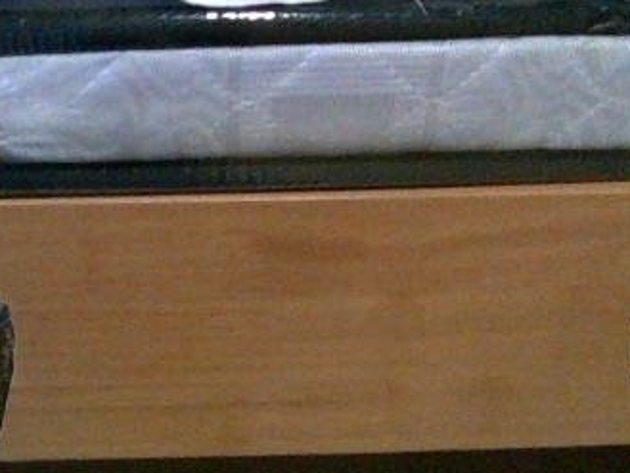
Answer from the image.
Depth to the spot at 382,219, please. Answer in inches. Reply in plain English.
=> Around 12.9 inches.
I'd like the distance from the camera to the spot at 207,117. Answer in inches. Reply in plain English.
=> Looks like 12.2 inches.
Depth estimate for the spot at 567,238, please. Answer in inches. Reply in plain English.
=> The depth is 13.5 inches.
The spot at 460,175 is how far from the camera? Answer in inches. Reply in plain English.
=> Depth: 13.3 inches.
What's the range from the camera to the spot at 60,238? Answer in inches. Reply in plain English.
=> I'd say 12.4 inches.
